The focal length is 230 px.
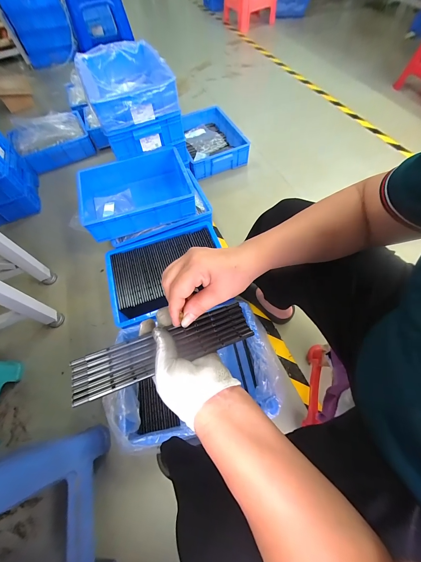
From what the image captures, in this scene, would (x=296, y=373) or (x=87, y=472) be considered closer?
(x=87, y=472)

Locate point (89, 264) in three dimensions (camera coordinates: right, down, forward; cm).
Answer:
(-52.1, -7.2, 99.4)

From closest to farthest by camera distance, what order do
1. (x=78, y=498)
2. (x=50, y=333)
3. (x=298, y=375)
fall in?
(x=78, y=498) < (x=298, y=375) < (x=50, y=333)

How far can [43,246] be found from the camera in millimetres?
969

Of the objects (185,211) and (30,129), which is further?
(30,129)

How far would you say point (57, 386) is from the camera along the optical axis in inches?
29.56

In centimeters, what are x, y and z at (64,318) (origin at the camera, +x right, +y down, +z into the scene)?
(-54.3, 14.0, 85.9)

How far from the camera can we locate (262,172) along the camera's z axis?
1.181 meters

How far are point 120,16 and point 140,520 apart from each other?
2.922 meters

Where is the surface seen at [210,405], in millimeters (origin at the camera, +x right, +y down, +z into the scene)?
(0, 121, 226)

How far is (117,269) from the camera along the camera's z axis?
836mm

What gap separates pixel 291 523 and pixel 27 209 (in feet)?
4.963

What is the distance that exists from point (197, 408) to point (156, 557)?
638 mm

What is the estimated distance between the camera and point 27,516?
0.613m

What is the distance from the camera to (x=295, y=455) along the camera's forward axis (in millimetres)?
221

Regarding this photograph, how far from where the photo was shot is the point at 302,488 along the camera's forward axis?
0.197 meters

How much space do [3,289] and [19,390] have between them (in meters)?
0.349

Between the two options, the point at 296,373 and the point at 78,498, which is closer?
the point at 78,498

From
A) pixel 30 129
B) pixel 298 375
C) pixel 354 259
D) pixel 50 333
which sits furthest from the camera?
pixel 30 129

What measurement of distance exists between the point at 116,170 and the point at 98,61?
0.546 m

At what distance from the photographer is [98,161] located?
1.468 meters

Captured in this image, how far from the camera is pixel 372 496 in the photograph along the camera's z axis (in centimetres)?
26.2

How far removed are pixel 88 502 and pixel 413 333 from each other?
2.448 feet
